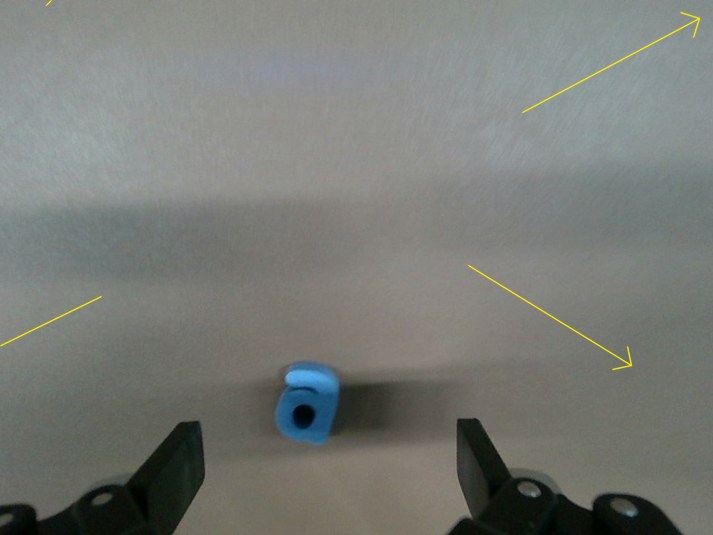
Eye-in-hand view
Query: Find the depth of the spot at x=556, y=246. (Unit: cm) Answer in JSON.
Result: {"result_cm": 17.1}
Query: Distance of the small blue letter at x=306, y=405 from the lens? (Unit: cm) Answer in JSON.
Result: {"result_cm": 18.2}
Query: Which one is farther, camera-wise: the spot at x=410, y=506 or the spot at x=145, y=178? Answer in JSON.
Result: {"result": "spot at x=410, y=506"}
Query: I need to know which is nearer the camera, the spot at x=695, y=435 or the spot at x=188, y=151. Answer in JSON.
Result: {"result": "spot at x=188, y=151"}
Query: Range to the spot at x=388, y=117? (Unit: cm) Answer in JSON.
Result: {"result_cm": 16.0}
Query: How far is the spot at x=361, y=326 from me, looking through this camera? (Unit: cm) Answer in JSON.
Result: {"result_cm": 17.8}
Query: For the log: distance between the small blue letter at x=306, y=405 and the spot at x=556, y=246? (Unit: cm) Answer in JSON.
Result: {"result_cm": 12.1}
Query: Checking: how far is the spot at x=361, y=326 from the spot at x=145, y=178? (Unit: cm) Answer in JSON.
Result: {"result_cm": 10.2}
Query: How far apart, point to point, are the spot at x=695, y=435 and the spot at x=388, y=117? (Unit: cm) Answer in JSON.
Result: {"result_cm": 19.3}
